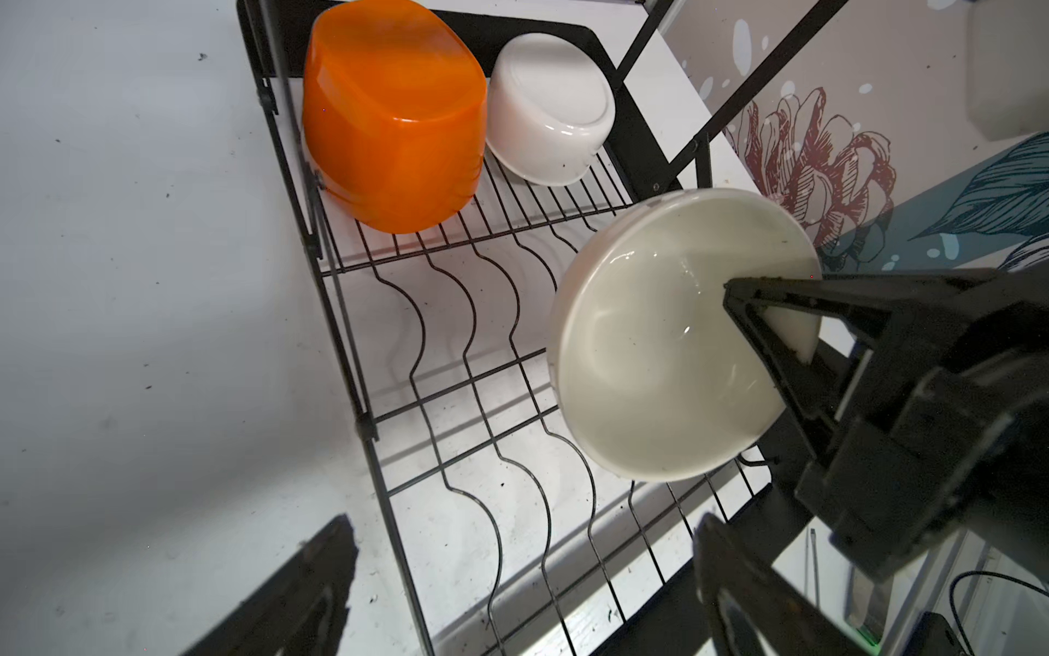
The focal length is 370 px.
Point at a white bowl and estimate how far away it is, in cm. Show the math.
Location: (550, 108)
Edges: (511, 171), (578, 48)
Span in pixels = sqrt((578 - 511)**2 + (171 - 48)**2) = 140 px
Physical span ~ 11.0 cm
Depth = focal length * physical span / span in pixels = 370 * 11.0 / 140 = 29.1 cm
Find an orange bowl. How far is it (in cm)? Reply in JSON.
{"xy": [395, 119], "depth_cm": 18.8}
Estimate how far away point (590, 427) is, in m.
0.164
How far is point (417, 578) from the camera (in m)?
0.209
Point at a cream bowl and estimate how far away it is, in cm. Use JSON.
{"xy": [653, 340], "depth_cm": 19.0}
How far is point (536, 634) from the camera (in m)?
0.217
